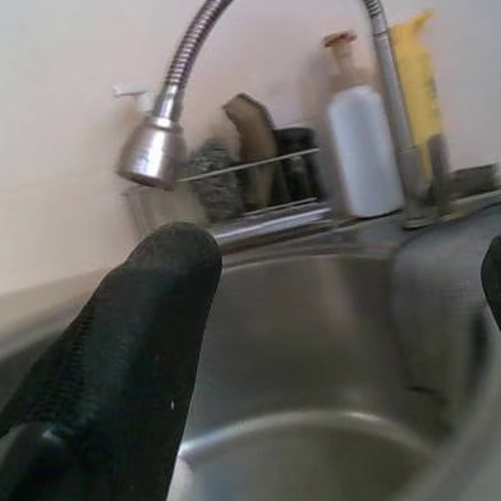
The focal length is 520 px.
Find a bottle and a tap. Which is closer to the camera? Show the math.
Bottle: at (358, 120), depth ≈ 53.0 cm
Tap: at (154, 155), depth ≈ 33.2 cm
Compare the depths: 33.2 < 53.0
Closer to the camera: tap
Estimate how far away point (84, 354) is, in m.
0.061
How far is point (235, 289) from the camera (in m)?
0.511
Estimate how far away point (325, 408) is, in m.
0.510
